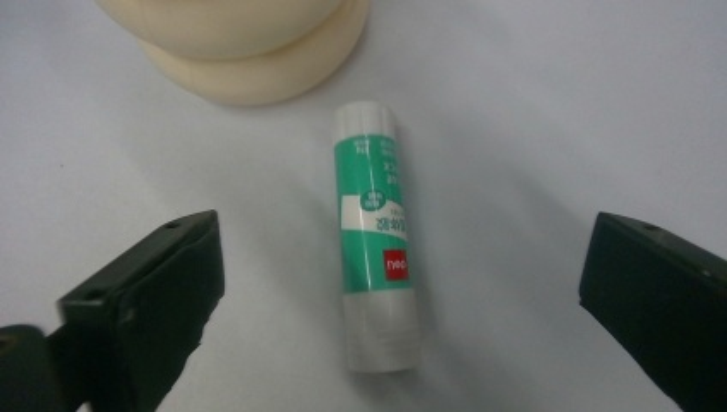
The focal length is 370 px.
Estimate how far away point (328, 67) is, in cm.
15.3
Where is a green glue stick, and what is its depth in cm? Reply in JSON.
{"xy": [379, 301], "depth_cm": 12.3}
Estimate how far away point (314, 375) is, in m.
0.140
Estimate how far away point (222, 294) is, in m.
0.090
